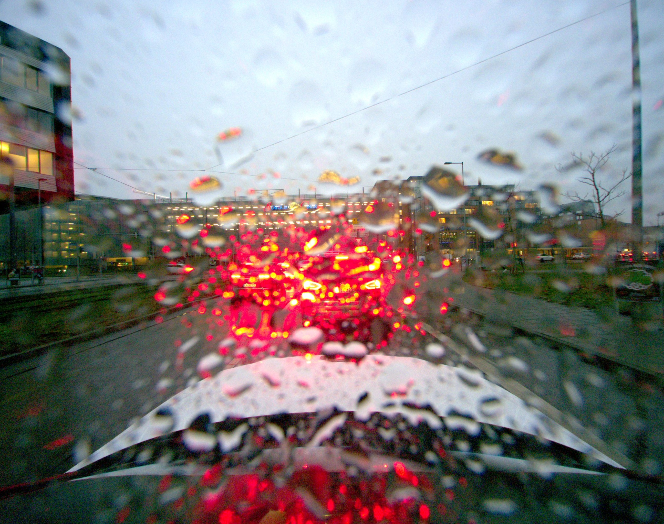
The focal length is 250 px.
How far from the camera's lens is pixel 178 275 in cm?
3262

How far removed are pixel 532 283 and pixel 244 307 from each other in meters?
13.2

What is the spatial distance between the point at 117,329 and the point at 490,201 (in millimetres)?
18759

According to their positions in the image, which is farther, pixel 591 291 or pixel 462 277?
pixel 462 277

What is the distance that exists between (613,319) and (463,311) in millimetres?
2996

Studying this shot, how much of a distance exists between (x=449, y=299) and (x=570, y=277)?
1001 centimetres

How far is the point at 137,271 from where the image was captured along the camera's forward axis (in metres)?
55.0

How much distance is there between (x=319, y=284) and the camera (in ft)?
17.3

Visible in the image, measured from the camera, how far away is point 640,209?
4538mm

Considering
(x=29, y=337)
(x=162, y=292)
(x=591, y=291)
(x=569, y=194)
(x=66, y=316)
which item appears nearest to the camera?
(x=29, y=337)

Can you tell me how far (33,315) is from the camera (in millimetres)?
7254

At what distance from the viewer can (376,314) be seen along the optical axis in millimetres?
5215

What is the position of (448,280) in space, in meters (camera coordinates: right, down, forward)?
(6.35, 1.14, 14.12)

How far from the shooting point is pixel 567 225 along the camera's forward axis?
32.1m

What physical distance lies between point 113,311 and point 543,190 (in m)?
20.3

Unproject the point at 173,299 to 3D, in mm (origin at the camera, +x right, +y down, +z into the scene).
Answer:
(-6170, 1475, 9372)

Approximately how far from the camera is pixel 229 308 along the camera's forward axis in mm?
10036

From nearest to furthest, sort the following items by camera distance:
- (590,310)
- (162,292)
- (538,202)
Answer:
(590,310)
(162,292)
(538,202)

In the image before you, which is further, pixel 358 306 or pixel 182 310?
pixel 182 310

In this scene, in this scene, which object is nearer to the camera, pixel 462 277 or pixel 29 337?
pixel 29 337

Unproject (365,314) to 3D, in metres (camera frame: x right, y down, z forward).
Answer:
(0.60, 1.11, 5.16)

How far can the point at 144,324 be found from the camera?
20.5 feet

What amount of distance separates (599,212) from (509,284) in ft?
13.3
